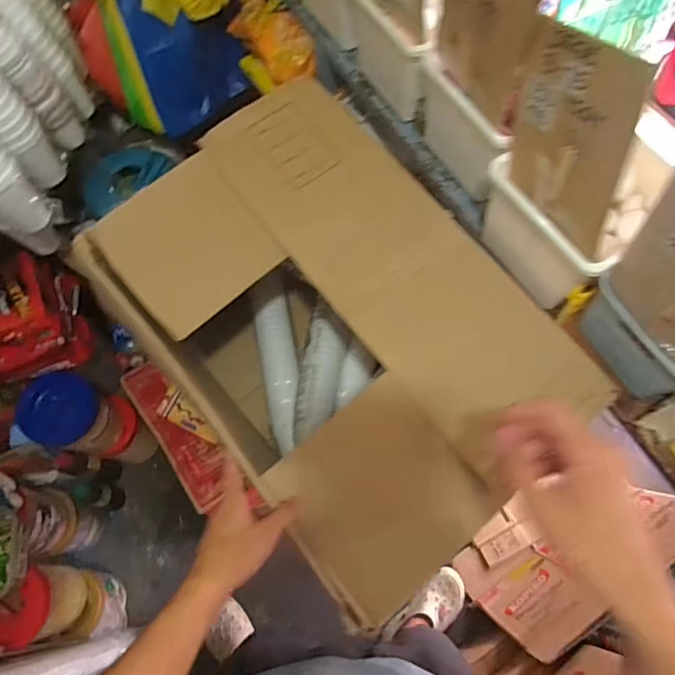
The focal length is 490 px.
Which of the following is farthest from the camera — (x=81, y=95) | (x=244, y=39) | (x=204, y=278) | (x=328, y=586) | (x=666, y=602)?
(x=244, y=39)

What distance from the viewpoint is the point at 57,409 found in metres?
1.131

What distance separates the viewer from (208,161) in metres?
0.693

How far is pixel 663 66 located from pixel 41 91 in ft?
7.669

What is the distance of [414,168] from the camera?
796mm

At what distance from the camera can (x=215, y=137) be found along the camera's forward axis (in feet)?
2.347

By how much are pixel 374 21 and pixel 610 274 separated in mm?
479

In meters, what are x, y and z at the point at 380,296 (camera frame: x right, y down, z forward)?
(0.057, -0.054, 0.649)

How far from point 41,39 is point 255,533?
2.580 feet

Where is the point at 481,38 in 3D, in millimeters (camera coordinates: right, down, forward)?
(155, -320, 534)

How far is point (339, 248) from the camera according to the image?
67.8 centimetres

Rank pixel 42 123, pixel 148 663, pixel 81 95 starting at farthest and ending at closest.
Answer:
pixel 81 95 > pixel 42 123 > pixel 148 663

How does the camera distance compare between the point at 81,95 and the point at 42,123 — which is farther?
the point at 81,95

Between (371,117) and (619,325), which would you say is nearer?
(619,325)

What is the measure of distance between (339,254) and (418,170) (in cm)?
22.8

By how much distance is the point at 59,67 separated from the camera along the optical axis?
0.794m

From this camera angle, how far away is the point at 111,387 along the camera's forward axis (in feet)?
3.967

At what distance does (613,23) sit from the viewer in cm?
186.9

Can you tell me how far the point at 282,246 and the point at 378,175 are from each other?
6.79 inches

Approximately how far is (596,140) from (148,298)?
54.5 cm

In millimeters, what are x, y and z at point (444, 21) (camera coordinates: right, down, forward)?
(131, -383, 606)

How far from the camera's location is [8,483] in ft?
3.346

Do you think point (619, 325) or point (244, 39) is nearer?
point (619, 325)
